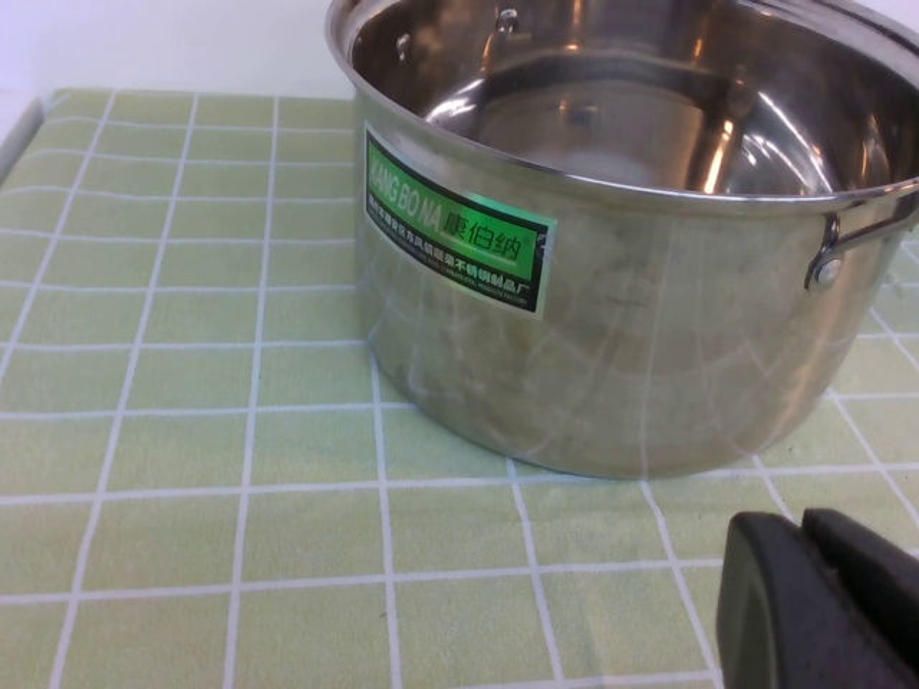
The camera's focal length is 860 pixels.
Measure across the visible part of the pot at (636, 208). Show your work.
Real size ≈ 19.6 cm
Opposite edges: (356, 238), (901, 238)
Apparent size = 901 - 356 = 545 px
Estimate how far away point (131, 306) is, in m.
0.401
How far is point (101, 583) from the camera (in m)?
0.286
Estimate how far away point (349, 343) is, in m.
0.392
